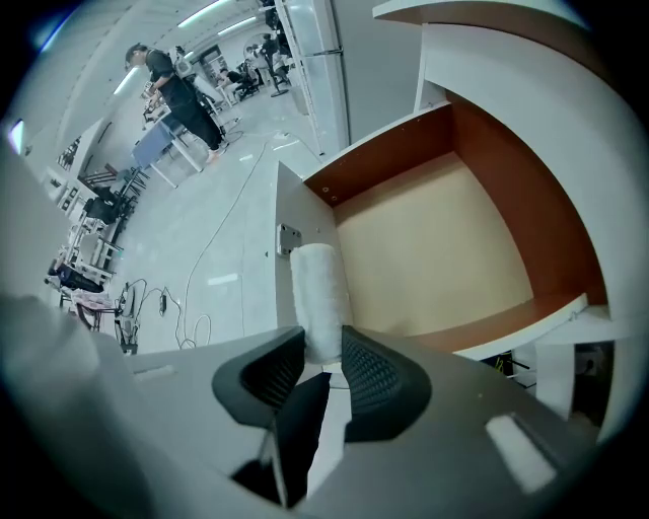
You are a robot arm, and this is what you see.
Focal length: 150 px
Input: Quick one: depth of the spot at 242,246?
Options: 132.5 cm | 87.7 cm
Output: 87.7 cm
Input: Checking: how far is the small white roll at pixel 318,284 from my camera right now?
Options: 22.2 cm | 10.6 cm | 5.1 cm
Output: 10.6 cm
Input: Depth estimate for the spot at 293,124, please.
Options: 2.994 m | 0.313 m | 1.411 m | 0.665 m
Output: 1.411 m
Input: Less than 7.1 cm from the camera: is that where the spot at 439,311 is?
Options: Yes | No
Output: No
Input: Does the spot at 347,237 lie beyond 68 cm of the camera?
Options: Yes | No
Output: No
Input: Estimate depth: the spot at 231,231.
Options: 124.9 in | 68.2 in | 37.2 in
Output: 37.2 in
